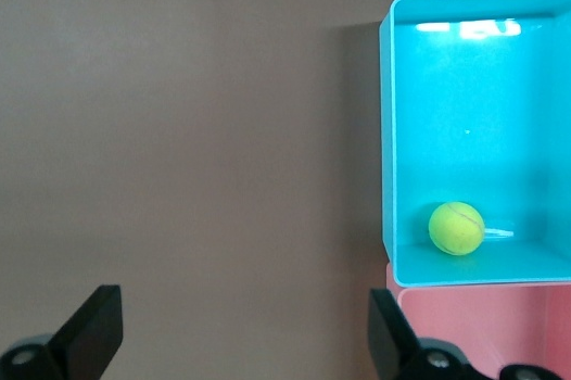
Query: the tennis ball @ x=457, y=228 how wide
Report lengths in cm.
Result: About 6.9 cm.
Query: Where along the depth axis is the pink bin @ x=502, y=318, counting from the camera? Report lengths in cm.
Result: Approximately 58.3 cm.
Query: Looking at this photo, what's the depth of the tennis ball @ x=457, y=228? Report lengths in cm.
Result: About 51.9 cm from the camera.
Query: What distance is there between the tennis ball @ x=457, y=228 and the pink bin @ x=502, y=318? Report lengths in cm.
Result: Straight line: 17.9 cm.
